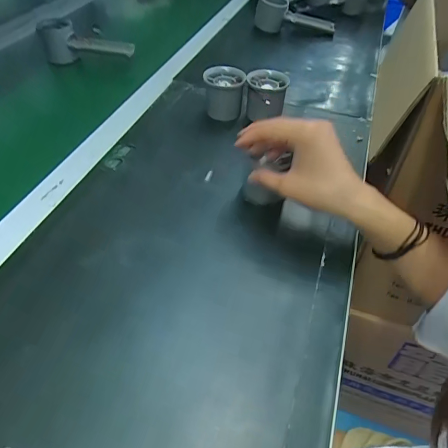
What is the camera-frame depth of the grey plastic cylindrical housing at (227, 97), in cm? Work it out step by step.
Edge pixels: (224, 65), (224, 121)
Real size across the view ~ 7.7 cm
Size in pixels = 121 - 65 = 56 px
Focal length ~ 380 px
Depth = focal length * real size / size in pixels = 380 * 7.7 / 56 = 52.2 cm
